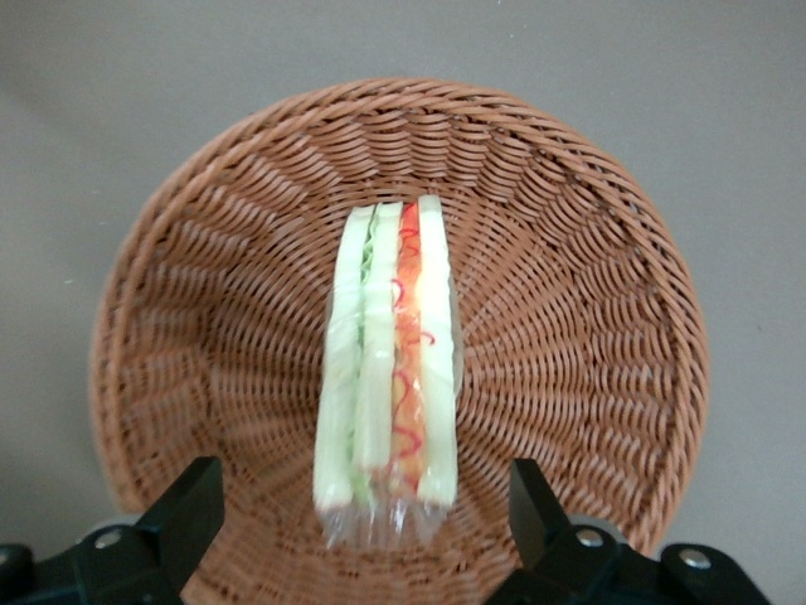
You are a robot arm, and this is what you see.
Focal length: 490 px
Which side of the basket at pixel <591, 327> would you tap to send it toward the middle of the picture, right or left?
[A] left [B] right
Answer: [B]
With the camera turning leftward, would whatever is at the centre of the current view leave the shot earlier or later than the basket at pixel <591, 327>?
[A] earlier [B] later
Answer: [B]
